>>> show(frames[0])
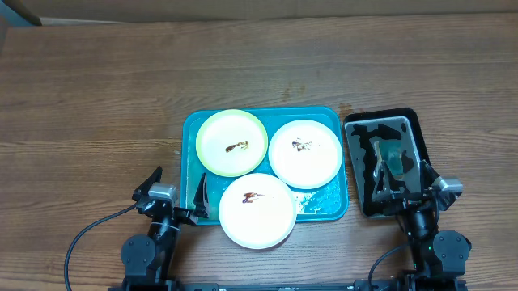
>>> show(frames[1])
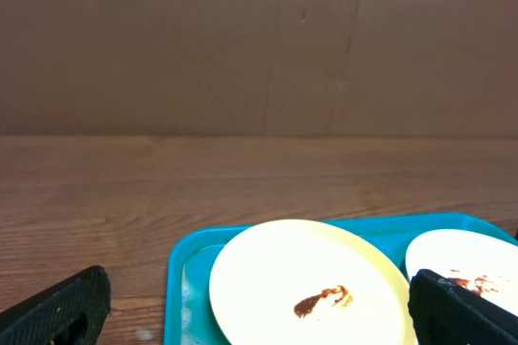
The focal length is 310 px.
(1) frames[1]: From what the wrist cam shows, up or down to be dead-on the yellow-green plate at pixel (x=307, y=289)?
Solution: down
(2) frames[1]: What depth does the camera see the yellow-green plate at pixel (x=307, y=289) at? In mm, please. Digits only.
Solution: 297
